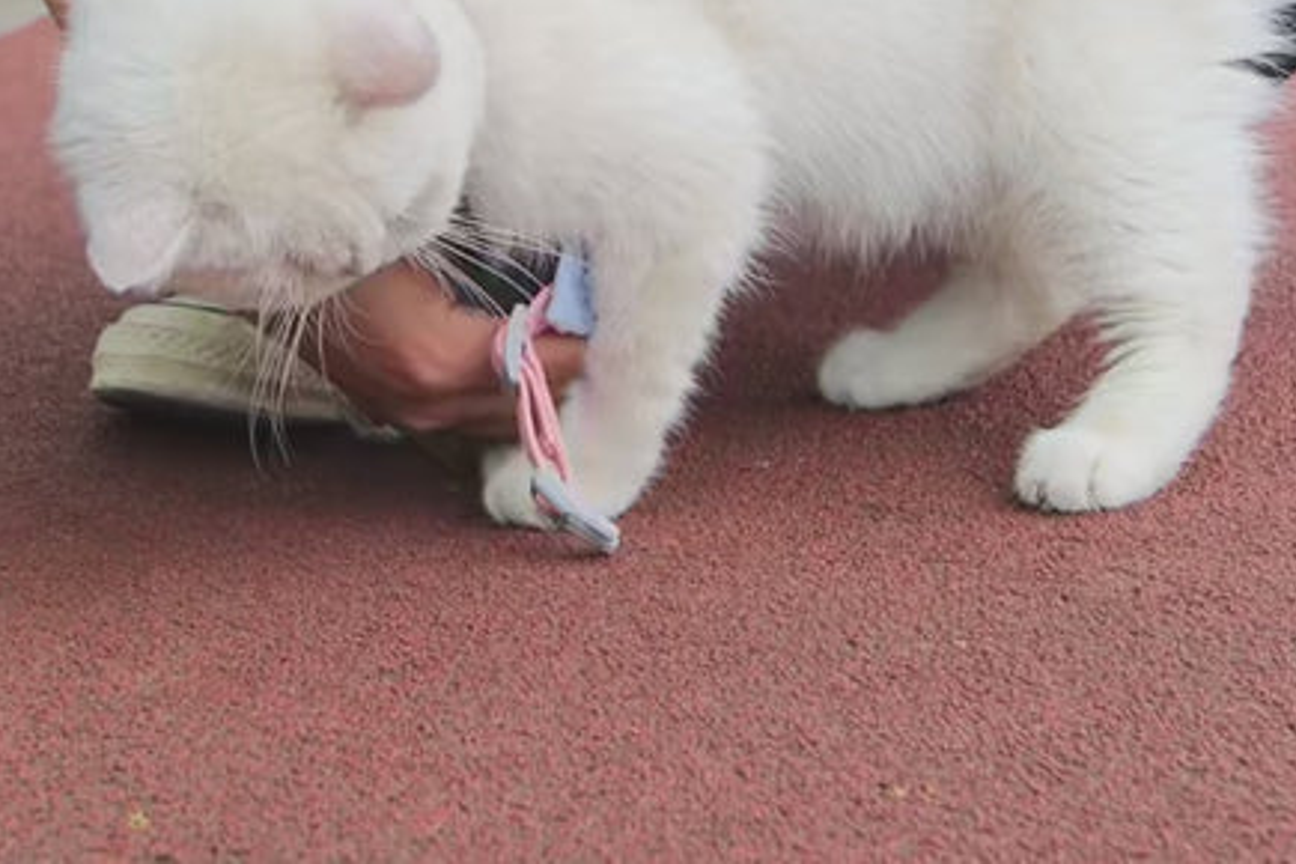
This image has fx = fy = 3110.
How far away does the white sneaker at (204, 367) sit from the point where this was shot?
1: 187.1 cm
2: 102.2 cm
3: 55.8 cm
2: 102.2 cm
